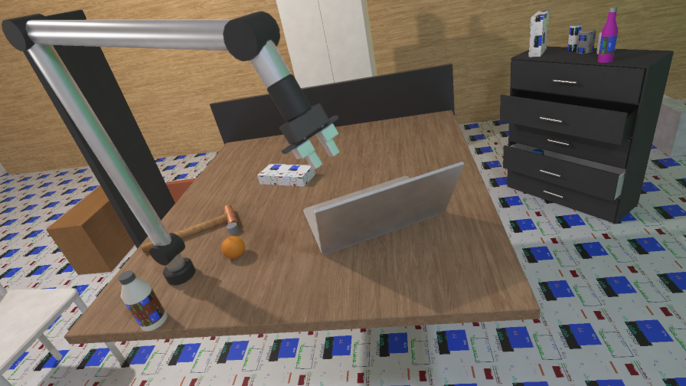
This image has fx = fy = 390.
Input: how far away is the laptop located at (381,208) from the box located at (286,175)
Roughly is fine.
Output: around 532 mm
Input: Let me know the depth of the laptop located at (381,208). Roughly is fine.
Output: around 875 mm
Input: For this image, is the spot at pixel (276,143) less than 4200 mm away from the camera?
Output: yes
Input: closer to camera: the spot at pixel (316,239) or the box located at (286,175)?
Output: the spot at pixel (316,239)
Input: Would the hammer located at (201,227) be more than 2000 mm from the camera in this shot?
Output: no
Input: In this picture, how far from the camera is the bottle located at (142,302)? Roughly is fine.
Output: around 822 mm
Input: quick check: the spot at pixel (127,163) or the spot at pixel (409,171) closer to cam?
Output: the spot at pixel (409,171)
